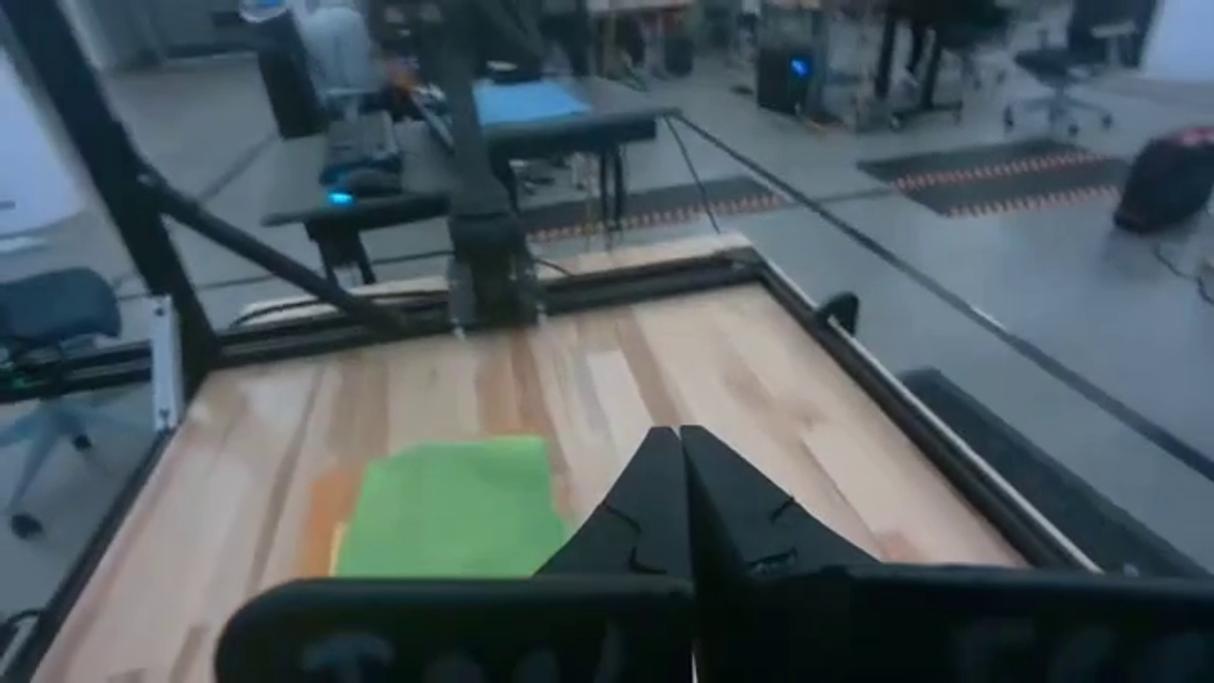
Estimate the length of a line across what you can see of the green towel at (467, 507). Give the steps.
Physical size ≈ 13.8 cm
Endpoints: (355, 510), (553, 505)
Size in the image = sqrt((553 - 355)^2 + (510 - 505)^2) = 198 px
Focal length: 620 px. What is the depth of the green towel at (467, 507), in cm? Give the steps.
Depth = focal length * physical size / size in the image = 620 * 13.8 / 198 = 43.2 cm
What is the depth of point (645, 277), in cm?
87.3
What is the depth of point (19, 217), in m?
3.35
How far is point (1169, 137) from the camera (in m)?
2.79
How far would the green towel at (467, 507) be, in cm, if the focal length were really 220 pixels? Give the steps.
Depth = focal length * physical size / size in the image = 220 * 13.8 / 198 = 15.3 cm
